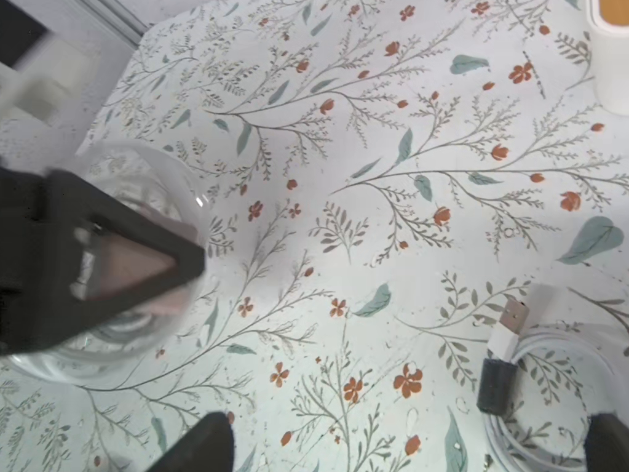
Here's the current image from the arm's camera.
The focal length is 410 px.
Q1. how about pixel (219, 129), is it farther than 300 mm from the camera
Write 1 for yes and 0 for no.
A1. 1

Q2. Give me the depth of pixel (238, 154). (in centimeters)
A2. 42.2 cm

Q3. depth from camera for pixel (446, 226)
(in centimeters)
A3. 25.0 cm

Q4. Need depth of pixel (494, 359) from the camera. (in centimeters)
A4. 19.3 cm

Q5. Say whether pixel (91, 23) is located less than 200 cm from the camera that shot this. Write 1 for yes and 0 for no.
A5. 1

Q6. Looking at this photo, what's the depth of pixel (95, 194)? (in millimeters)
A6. 186 mm

